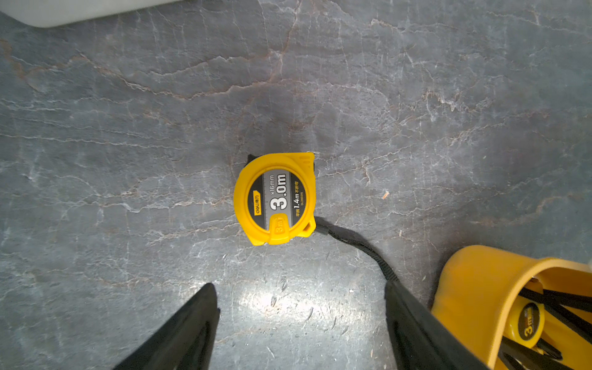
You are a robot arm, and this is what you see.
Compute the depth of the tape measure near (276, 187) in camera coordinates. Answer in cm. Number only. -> 14.0
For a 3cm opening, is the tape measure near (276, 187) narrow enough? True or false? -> false
